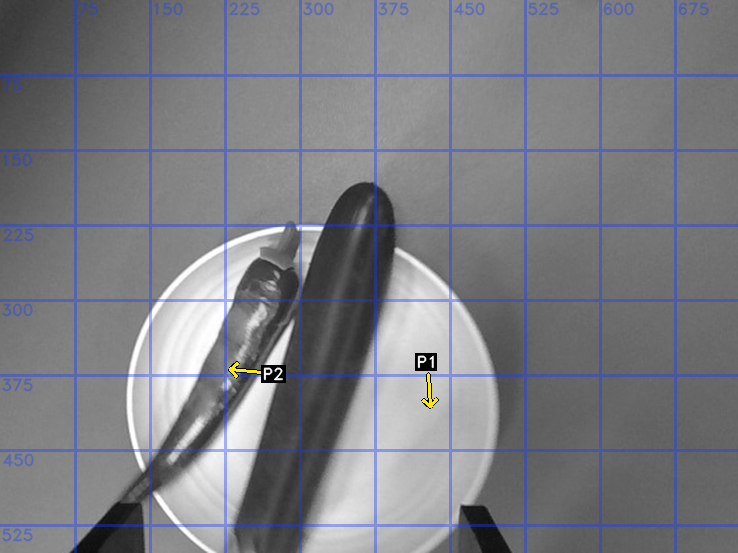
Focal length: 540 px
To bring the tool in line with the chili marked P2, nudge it left.
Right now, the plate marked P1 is 14.7 cm from the gripper tips.
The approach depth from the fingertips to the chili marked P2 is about 11.9 cm.
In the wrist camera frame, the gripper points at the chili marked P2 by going up.
